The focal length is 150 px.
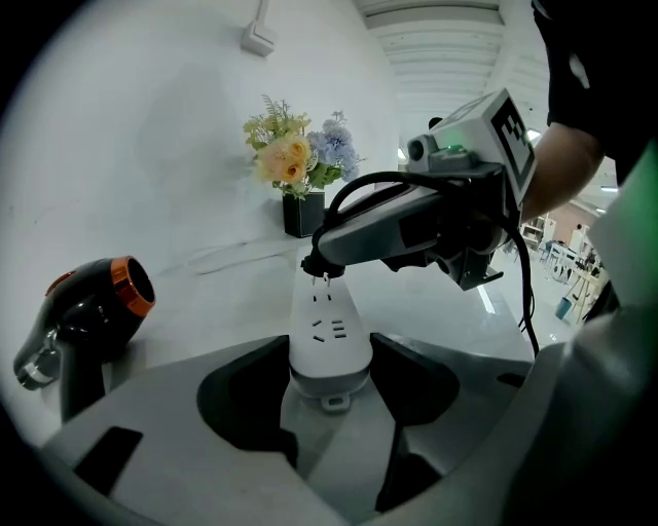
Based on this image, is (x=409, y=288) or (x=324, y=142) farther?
(x=324, y=142)

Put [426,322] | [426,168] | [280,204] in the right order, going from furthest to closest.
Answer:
[280,204]
[426,322]
[426,168]

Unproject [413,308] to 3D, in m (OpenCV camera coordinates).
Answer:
(0.104, 0.057, 0.174)

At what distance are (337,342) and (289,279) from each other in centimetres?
15.1

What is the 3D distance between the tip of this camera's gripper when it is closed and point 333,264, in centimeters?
5.2

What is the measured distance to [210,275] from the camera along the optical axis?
0.228 metres

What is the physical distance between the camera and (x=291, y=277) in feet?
0.762

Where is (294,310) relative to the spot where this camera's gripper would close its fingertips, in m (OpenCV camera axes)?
(-0.037, -0.013, 0.014)

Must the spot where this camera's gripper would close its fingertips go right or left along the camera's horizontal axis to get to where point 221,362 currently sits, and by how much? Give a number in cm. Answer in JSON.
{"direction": "left", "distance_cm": 5.3}

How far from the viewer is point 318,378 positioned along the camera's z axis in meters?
0.086

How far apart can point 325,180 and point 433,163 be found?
27.3cm

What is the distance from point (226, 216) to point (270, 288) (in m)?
0.249

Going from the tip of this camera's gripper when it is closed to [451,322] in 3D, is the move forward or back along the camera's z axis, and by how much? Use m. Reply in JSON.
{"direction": "forward", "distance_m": 0.040}

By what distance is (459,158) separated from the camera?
73 millimetres

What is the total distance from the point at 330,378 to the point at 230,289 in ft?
0.611

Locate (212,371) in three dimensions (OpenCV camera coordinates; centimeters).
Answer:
(-4.4, 4.2, 4.3)

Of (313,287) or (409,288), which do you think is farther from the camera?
(409,288)

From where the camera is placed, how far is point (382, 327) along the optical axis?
149 mm

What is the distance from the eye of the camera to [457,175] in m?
0.074

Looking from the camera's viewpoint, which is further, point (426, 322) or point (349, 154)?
point (349, 154)

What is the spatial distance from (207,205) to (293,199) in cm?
20.8

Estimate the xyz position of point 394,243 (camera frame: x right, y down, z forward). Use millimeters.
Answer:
(39, -11, 89)

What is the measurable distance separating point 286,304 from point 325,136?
0.328 metres

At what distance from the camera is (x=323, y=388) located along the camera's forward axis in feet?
0.260

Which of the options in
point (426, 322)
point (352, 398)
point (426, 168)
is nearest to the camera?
point (352, 398)

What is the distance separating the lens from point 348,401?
7.7 centimetres

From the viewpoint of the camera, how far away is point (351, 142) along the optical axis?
29.4 centimetres
